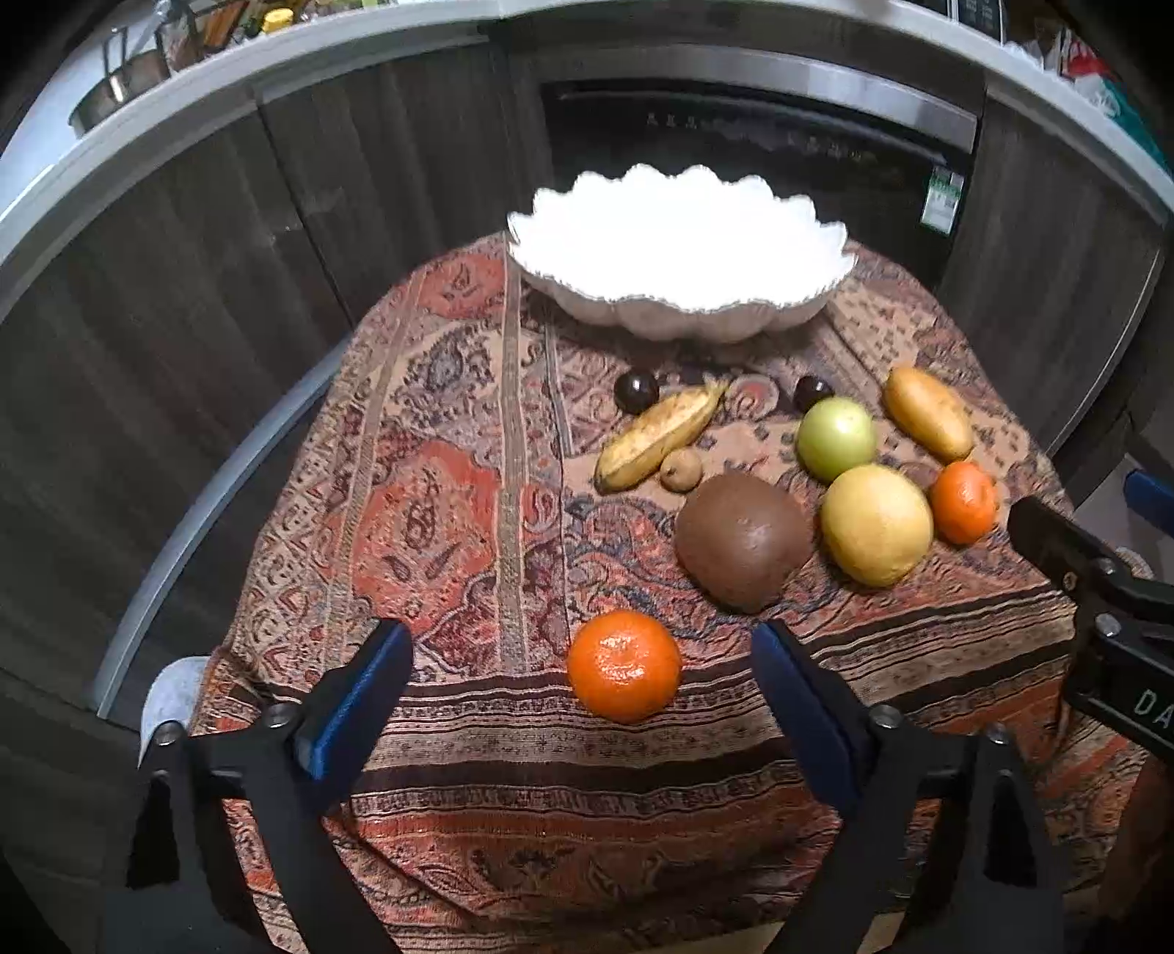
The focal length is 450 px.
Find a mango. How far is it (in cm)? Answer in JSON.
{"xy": [929, 412], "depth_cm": 22.2}
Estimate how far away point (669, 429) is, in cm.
24.2
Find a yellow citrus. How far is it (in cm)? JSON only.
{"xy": [875, 525], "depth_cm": 16.9}
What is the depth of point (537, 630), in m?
0.207
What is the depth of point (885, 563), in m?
0.168
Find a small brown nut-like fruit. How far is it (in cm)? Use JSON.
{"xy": [681, 468], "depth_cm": 23.2}
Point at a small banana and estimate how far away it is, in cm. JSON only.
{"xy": [661, 437], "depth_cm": 24.0}
